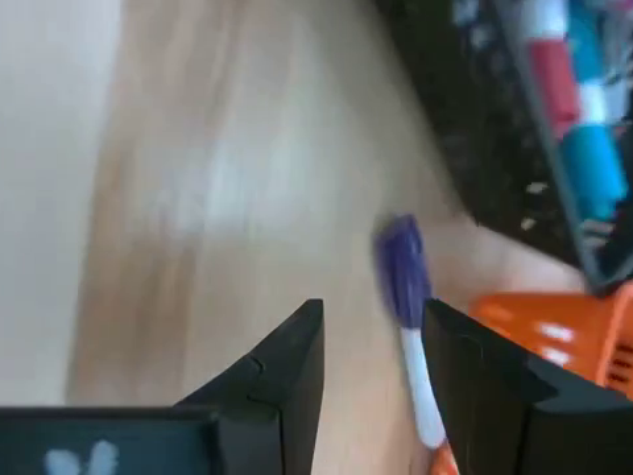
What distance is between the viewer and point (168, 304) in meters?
0.115

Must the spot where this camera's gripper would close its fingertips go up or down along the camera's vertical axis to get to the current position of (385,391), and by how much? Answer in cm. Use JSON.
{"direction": "down", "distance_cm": 3.6}

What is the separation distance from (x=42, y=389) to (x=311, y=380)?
0.069m

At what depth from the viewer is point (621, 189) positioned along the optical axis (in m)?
0.124

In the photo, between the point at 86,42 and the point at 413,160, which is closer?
the point at 86,42

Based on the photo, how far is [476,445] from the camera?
7.4 centimetres

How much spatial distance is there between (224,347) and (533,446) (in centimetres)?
8.7

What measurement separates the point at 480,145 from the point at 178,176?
8.5cm

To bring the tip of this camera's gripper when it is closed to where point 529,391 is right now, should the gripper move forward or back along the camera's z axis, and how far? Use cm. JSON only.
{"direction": "back", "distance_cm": 4.8}

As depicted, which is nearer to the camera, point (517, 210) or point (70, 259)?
point (70, 259)

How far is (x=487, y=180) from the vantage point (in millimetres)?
131

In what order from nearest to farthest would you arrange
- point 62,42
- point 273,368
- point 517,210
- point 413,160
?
1. point 273,368
2. point 62,42
3. point 517,210
4. point 413,160

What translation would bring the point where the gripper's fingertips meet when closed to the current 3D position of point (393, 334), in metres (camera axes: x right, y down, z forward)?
(0.013, 0.015, 0.042)

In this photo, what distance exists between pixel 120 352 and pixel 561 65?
0.143 metres

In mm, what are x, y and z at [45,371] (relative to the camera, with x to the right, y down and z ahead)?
(-64, 32, 103)

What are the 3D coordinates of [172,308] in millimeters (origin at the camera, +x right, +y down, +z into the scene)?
(-38, 19, 115)

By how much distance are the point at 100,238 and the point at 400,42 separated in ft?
0.329

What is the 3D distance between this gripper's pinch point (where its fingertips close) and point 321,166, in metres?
0.048

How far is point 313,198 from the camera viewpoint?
0.131 metres

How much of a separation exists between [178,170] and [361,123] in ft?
0.192

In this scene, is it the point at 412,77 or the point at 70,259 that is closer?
the point at 70,259

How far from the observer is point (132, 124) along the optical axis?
0.106 metres

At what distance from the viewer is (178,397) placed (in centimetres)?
11.9

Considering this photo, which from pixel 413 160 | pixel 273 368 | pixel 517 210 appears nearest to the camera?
pixel 273 368

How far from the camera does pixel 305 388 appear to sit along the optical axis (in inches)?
2.90

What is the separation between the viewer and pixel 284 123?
4.89 inches

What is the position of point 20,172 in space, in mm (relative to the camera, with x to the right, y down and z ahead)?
(-66, -15, 97)
